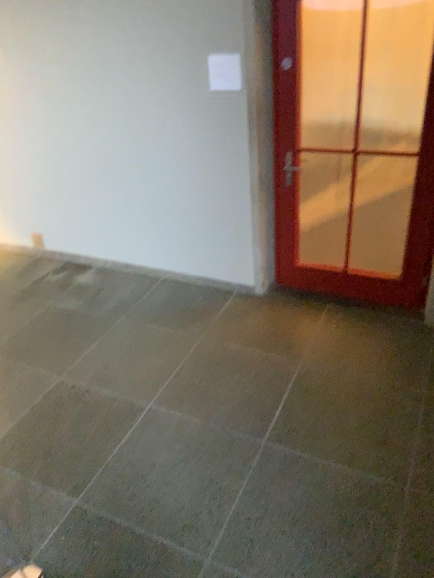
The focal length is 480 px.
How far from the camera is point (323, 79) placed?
2.98m

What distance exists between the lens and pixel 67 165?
400 centimetres

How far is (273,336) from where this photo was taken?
3309mm

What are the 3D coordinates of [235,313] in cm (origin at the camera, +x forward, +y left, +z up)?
(356, -14, -23)

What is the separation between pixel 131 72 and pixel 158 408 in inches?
88.7

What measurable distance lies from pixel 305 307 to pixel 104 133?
2014 millimetres

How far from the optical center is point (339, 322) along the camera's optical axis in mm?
3387

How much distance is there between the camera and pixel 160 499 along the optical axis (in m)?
2.32

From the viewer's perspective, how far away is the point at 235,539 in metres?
2.10

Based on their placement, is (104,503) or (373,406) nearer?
(104,503)

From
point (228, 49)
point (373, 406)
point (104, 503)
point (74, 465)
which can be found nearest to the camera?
point (104, 503)

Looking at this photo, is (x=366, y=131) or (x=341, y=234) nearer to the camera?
(x=366, y=131)

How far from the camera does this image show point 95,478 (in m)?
2.45

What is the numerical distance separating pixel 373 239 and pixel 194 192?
1.33m

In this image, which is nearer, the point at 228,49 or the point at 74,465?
the point at 74,465

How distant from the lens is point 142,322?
3.57 m

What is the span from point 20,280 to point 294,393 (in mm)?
2715

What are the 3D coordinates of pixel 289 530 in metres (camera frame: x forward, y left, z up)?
(2.13, -0.32, -1.10)

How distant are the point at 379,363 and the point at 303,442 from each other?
79 centimetres

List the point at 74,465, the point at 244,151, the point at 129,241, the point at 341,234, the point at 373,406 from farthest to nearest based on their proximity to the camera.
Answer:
the point at 129,241
the point at 341,234
the point at 244,151
the point at 373,406
the point at 74,465

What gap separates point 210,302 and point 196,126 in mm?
1295

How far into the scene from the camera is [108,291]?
13.1ft

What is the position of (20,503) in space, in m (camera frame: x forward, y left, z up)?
(2.37, 0.96, -1.09)
